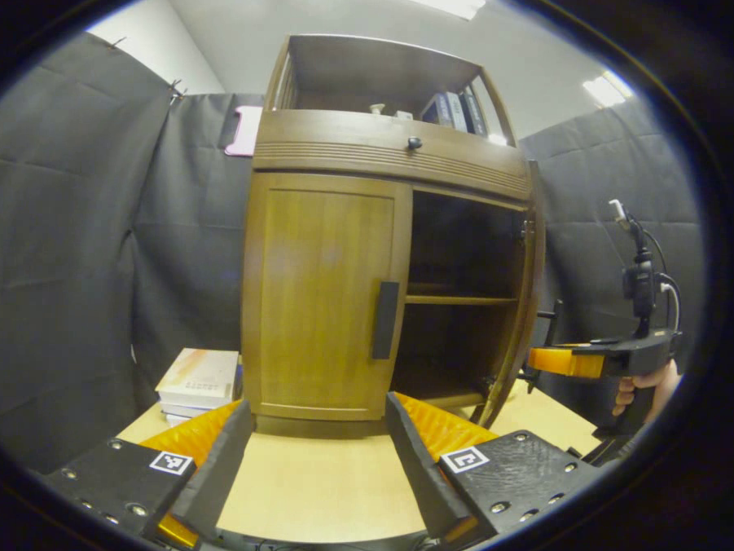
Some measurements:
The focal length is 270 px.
* **viewer distance to the spot at pixel (199, 114):** 0.790 metres.
* **the spot at pixel (353, 156) vs the spot at pixel (142, 221) nearer camera:** The spot at pixel (353, 156).
* **the spot at pixel (257, 189) distance from lens:** 0.403 metres.
